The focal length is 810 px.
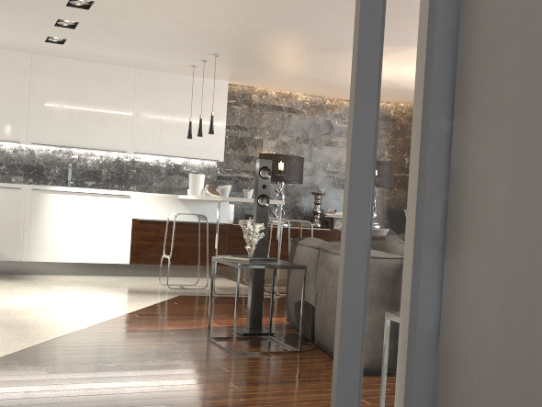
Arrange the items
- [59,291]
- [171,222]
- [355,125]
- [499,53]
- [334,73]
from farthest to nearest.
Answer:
[171,222], [334,73], [59,291], [355,125], [499,53]

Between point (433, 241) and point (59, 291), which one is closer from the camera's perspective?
point (433, 241)

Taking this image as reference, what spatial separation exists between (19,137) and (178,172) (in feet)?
6.27

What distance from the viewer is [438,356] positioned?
6.75 feet

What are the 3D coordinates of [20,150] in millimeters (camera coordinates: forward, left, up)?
(10200, 2880, 618)

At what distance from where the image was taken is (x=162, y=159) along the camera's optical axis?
10.7 meters

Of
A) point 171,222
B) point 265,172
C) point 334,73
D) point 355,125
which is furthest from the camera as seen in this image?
point 171,222

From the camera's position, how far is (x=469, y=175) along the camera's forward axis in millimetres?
1927

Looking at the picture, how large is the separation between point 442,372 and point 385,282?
275mm

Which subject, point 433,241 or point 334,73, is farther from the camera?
point 334,73

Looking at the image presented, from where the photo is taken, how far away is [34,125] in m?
9.93

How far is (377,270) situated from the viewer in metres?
2.03

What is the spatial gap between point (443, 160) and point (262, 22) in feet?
17.2

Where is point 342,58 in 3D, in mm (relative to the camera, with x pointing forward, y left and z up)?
(8359, -733, 1494)

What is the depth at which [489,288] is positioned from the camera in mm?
1772

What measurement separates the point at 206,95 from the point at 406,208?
8.69 meters

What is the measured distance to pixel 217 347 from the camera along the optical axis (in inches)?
210

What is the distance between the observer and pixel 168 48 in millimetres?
8748

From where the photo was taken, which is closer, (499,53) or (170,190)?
(499,53)

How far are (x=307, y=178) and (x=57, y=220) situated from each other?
11.1 ft

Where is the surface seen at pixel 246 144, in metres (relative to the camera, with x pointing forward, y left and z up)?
(11.12, 0.31, 0.79)

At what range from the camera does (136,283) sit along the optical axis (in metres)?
9.21

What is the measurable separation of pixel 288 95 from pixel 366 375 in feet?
31.1
